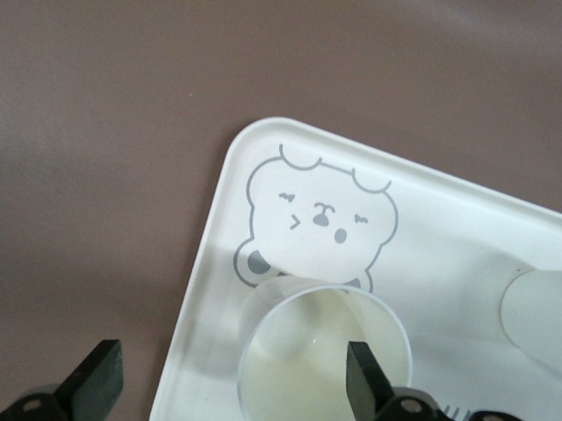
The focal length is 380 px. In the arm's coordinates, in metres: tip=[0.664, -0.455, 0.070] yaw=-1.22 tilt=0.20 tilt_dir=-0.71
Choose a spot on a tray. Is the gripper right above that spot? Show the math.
Tray: at (313, 203)
Spot straight below the gripper: (222, 322)
Error right in the image ≈ 0.058 m
Error up in the image ≈ 0.071 m
Image right, in the arm's axes = (cos(yaw), sin(yaw)) = (cos(-1.22), sin(-1.22)) = (0.344, -0.939)
Image up, in the arm's axes = (-sin(yaw), cos(yaw)) = (0.939, 0.344)
Move = error right * image right + error up * image up = 0.058 * (0.344, -0.939) + 0.071 * (0.939, 0.344) = (0.087, -0.030) m
Target = tip + move = (0.664, -0.455) + (0.087, -0.030) = (0.751, -0.485) m
Length of the move = sqrt(0.087^2 + (-0.030)^2) = 0.092 m
Lined up (within 0.02 m)? 0.092 >= 0.02, so no
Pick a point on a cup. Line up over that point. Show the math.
Cup: at (300, 322)
Spot straight below the gripper: (222, 322)
Error right in the image ≈ 0.047 m
Error up in the image ≈ -0.002 m
Image right, in the arm's axes = (cos(yaw), sin(yaw)) = (cos(-1.22), sin(-1.22)) = (0.344, -0.939)
Image up, in the arm's axes = (-sin(yaw), cos(yaw)) = (0.939, 0.344)
Move = error right * image right + error up * image up = 0.047 * (0.344, -0.939) + (-0.002) * (0.939, 0.344) = (0.014, -0.045) m
Target = tip + move = (0.664, -0.455) + (0.014, -0.045) = (0.678, -0.500) m
Length of the move = sqrt(0.014^2 + (-0.045)^2) = 0.047 m
Already lined up (within 0.02 m)? 0.047 >= 0.02, so no
